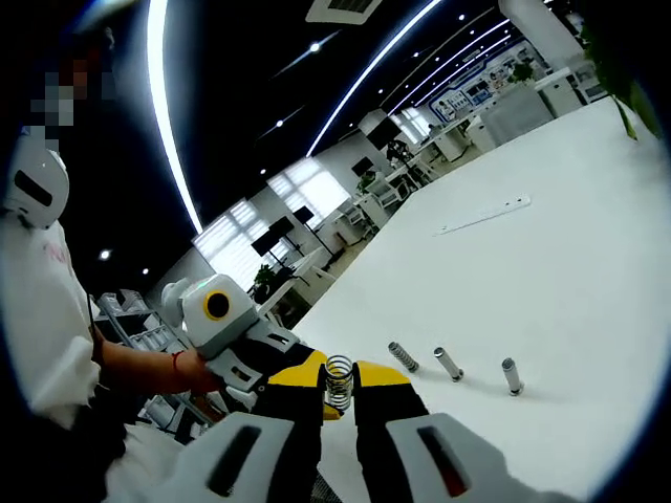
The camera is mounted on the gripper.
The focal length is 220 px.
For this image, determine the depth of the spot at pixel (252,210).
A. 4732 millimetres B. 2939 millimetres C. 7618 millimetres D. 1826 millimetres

A

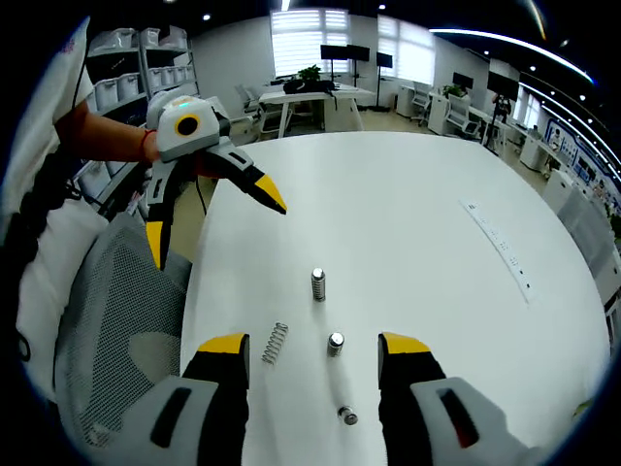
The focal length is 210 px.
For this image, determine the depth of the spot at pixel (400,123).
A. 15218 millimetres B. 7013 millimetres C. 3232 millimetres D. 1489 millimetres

C

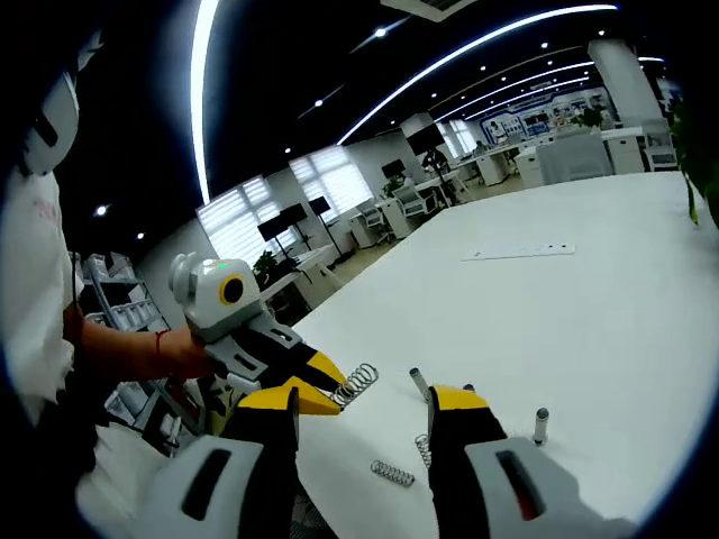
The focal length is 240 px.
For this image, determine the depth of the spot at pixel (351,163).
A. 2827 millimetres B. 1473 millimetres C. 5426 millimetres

C

